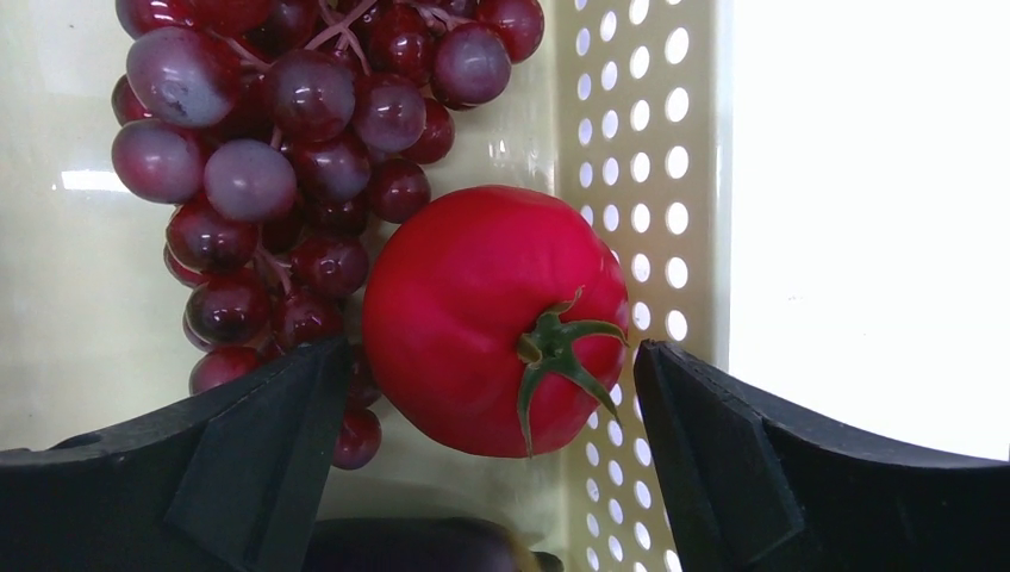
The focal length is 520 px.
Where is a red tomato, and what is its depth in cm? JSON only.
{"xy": [494, 319], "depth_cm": 12.5}
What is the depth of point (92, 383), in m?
0.159
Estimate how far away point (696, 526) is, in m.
0.100
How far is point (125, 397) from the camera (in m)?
0.163
